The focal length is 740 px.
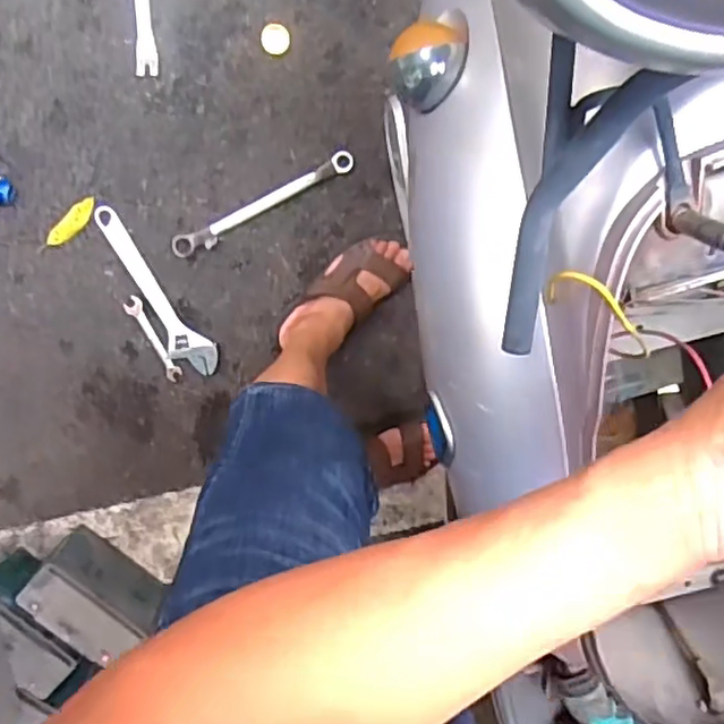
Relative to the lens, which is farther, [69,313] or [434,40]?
[69,313]

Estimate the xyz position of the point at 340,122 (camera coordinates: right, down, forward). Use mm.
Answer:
(-32, -356, 1108)

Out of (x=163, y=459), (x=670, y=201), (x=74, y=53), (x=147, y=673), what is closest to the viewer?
(x=147, y=673)

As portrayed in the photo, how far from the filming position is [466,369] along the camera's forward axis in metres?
0.57

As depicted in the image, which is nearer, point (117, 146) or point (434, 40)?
point (434, 40)

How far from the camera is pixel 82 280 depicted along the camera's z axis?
1131 millimetres

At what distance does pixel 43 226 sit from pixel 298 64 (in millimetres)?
448

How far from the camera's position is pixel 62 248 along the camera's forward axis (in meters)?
1.12

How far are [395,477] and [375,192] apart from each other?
0.44m

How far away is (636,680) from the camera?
768mm

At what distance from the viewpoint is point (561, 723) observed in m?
0.95

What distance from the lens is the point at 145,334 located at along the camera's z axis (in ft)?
3.74

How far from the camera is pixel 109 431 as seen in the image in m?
1.17

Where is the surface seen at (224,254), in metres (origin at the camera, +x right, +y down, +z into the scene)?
(-0.209, -0.164, 1.136)

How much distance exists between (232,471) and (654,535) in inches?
15.86

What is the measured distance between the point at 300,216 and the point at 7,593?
69.5 cm

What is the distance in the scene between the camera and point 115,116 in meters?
1.09

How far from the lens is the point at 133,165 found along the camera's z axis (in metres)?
1.10

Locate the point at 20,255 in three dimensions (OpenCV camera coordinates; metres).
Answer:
(-0.511, -0.160, 1.115)

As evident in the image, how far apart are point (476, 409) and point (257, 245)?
65.5 cm

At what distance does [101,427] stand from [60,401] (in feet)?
0.24

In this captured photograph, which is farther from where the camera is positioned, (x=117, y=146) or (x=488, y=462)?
(x=117, y=146)

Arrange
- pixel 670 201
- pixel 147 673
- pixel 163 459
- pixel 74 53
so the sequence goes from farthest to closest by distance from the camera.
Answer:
pixel 163 459 → pixel 74 53 → pixel 670 201 → pixel 147 673
